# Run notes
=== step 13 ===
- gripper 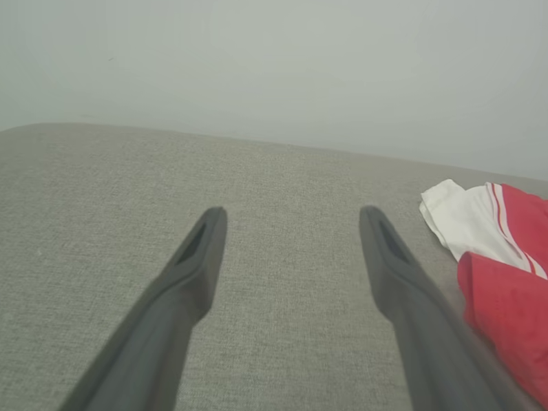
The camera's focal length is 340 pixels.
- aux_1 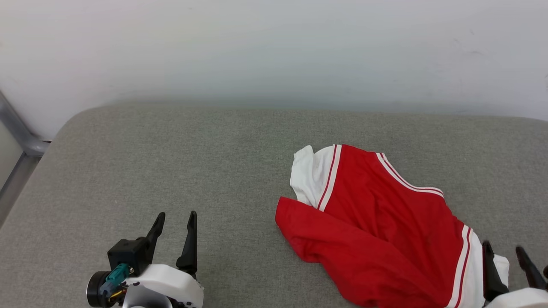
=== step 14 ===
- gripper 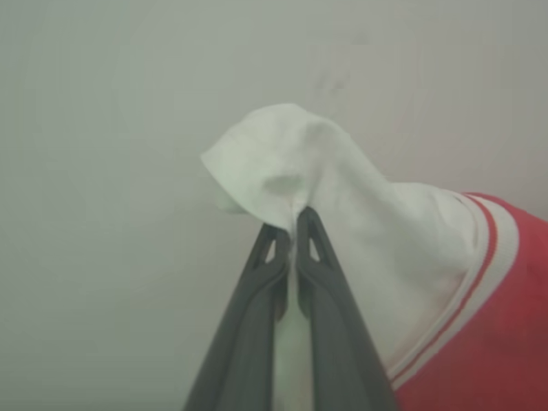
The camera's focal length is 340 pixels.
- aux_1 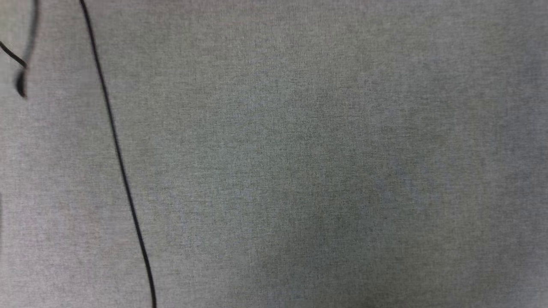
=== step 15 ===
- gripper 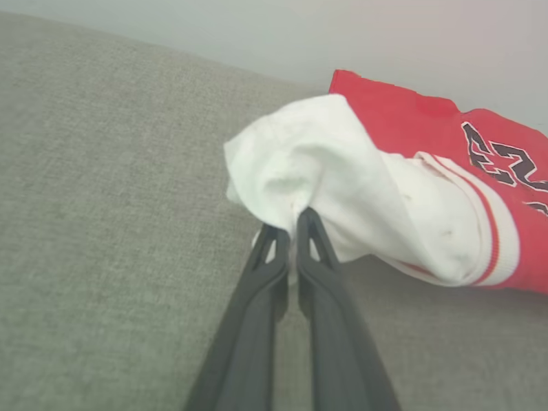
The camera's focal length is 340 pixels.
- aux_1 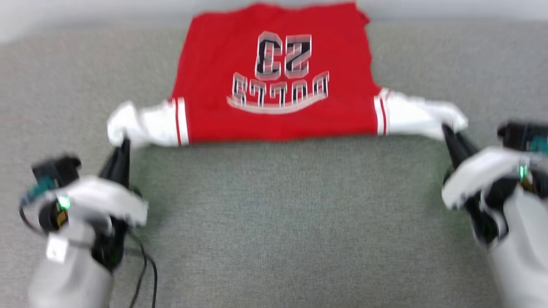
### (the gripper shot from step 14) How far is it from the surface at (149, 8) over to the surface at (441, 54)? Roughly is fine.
0.20m

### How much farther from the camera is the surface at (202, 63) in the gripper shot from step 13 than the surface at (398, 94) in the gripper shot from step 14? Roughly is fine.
0.35m

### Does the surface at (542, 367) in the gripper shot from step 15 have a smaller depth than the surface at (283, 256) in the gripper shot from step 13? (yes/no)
yes

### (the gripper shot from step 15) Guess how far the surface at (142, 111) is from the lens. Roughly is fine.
0.22m

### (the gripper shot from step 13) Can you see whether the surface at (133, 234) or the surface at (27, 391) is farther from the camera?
the surface at (133, 234)

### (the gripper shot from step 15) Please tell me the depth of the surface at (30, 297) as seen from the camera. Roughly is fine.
0.13m

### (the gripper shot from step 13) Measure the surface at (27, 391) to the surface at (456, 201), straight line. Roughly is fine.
0.35m

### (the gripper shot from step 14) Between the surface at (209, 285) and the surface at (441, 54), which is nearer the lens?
the surface at (441, 54)

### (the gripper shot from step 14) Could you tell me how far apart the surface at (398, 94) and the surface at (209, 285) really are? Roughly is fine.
0.22m

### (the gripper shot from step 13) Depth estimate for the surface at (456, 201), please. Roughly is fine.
0.31m

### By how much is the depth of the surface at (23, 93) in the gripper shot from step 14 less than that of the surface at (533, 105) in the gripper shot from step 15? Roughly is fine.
0.22m

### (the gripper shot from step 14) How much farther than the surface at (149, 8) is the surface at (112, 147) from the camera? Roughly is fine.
0.04m

